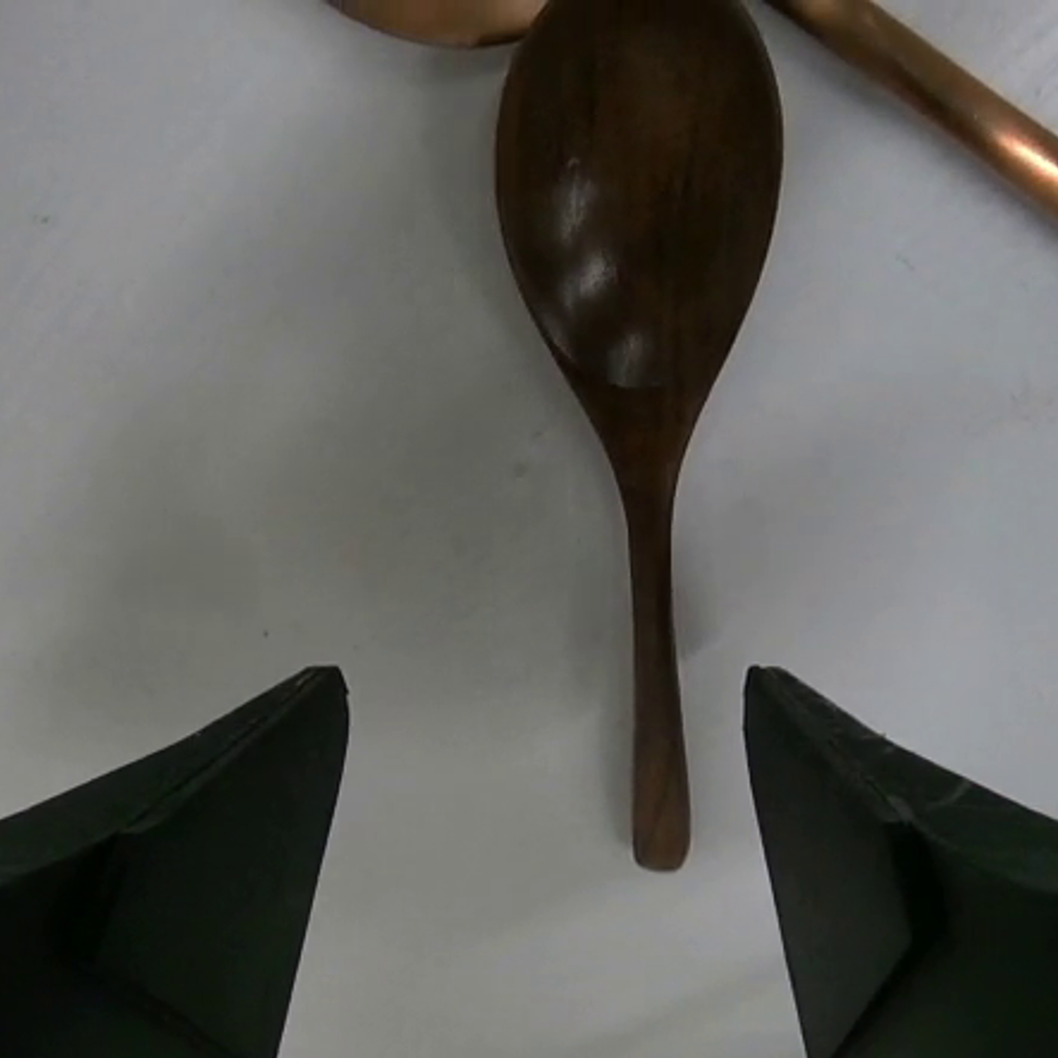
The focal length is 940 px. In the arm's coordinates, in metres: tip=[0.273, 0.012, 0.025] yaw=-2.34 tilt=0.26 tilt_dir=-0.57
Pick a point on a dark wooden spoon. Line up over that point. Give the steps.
Dark wooden spoon: at (641, 216)
Where the gripper would land: (546, 630)
Error right in the picture: about 0.014 m
Error up in the picture: about 0.073 m
Picture right, in the arm's axes = (cos(yaw), sin(yaw)) = (cos(-2.34), sin(-2.34)) = (-0.696, -0.718)
Picture up, in the arm's axes = (-sin(yaw), cos(yaw)) = (0.718, -0.696)
Move = error right * picture right + error up * picture up = 0.014 * (-0.696, -0.718) + 0.073 * (0.718, -0.696) = (0.043, -0.061) m
Target = tip + move = (0.273, 0.012) + (0.043, -0.061) = (0.316, -0.049) m
Distance to move = sqrt(0.043^2 + (-0.061)^2) = 0.075 m
Lined up already (within 0.02 m)? 0.075 >= 0.02, so no
